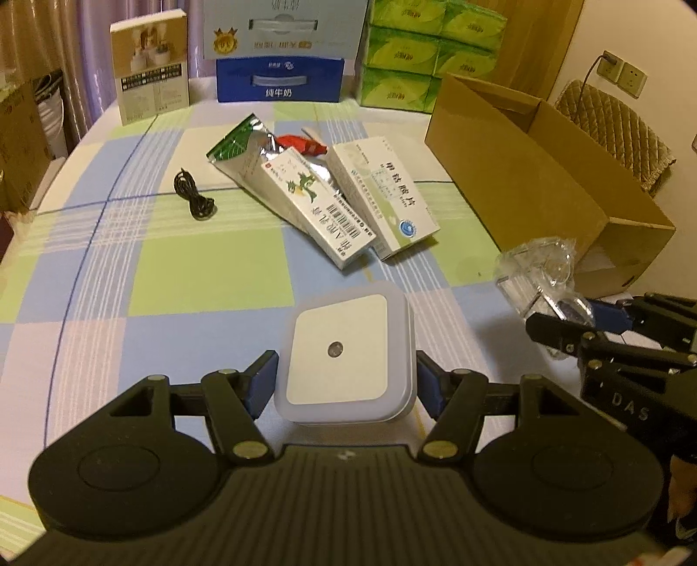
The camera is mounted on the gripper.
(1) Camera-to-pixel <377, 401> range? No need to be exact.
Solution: approx. 0.11 m
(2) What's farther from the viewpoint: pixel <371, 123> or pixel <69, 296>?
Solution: pixel <371, 123>
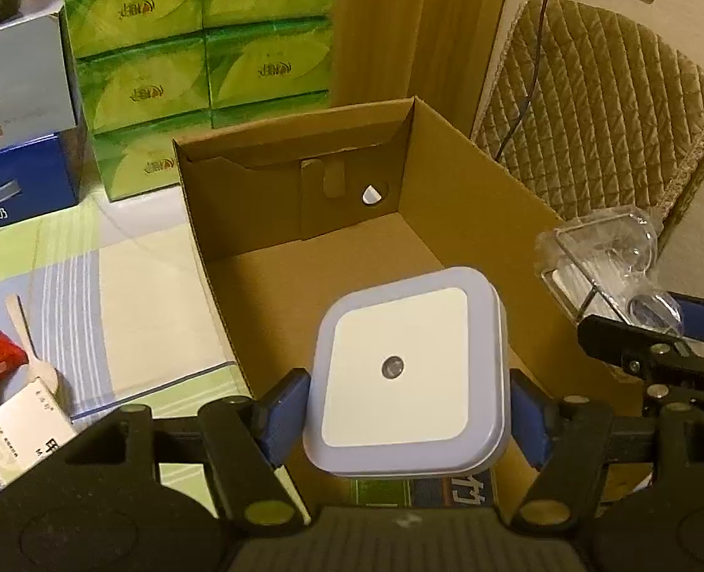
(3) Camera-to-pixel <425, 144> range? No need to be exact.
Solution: approx. 0.40 m
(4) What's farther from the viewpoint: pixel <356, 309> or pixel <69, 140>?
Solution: pixel <69, 140>
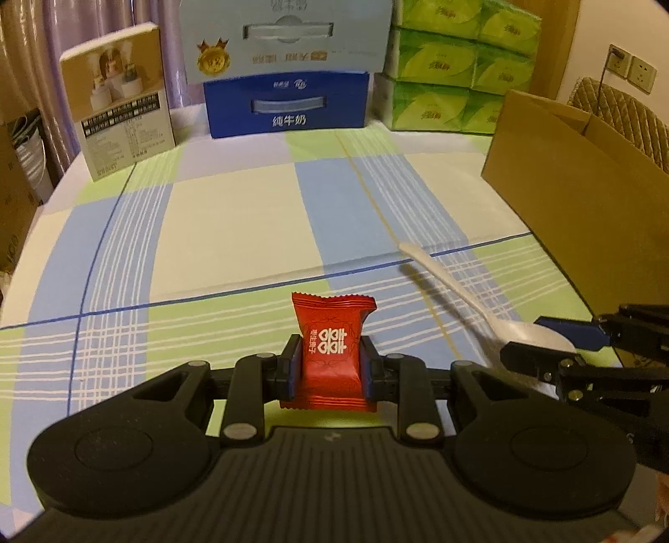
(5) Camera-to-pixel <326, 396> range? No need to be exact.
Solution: approx. 0.13 m
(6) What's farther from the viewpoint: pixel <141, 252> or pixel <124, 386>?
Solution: pixel <141, 252>
